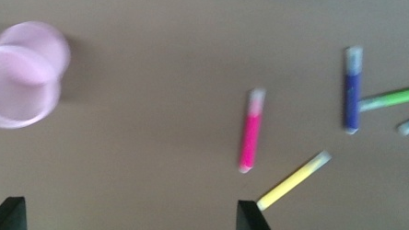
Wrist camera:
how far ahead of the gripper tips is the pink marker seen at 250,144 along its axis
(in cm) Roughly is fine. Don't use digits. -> thirty-four centimetres
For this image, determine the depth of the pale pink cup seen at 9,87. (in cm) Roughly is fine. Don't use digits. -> forty-three centimetres
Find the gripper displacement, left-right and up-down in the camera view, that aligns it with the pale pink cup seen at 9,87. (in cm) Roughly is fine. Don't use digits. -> left: sixteen centimetres, then up: four centimetres
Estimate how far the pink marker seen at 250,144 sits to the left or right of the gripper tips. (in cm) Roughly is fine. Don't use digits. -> right: fifteen centimetres
